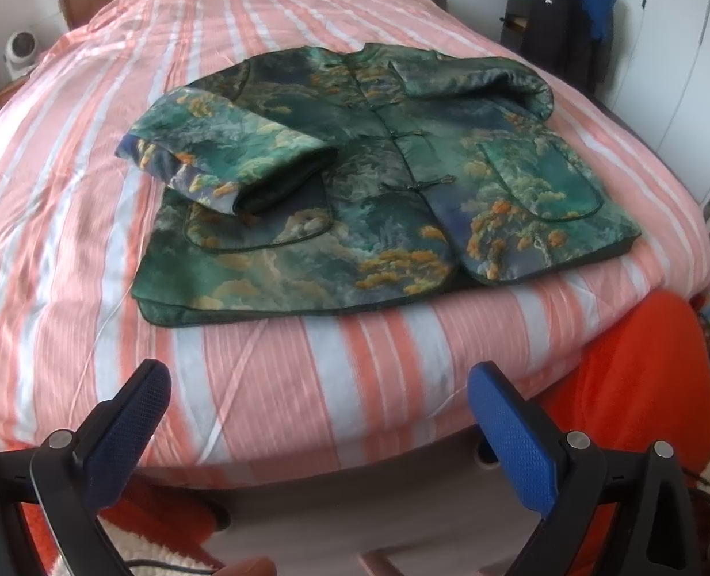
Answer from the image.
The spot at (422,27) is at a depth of 78.3 centimetres.
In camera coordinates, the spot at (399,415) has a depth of 25.6 centimetres.
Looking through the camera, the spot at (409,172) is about 33.8 centimetres away.
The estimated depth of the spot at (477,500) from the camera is 63.9 centimetres.
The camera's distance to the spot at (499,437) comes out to 8.9 centimetres.
